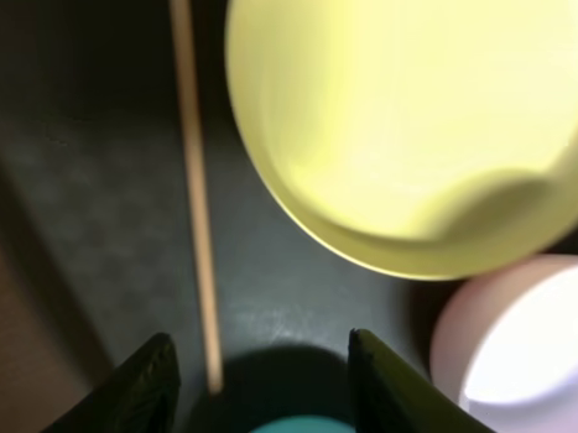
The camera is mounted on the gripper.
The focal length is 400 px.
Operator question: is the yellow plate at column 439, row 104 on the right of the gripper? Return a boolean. true
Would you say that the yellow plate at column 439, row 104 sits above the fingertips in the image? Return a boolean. true
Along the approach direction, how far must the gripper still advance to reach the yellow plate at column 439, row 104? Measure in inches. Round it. 4
